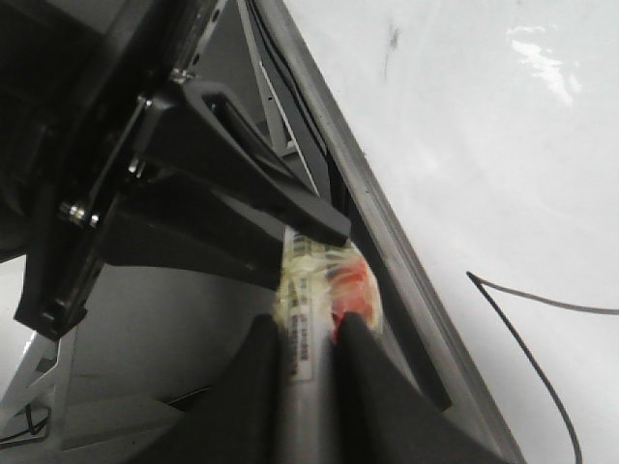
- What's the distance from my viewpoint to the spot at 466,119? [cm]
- Approximately 24.1 cm.
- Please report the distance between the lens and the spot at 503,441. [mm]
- It's roughly 212 mm from the lens.
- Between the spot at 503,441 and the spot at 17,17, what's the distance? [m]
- Straight line: 0.236 m.
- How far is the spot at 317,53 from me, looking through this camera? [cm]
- About 33.7 cm.
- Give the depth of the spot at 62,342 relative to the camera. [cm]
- Depth: 44.0 cm.
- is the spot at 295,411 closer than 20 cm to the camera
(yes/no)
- Yes.
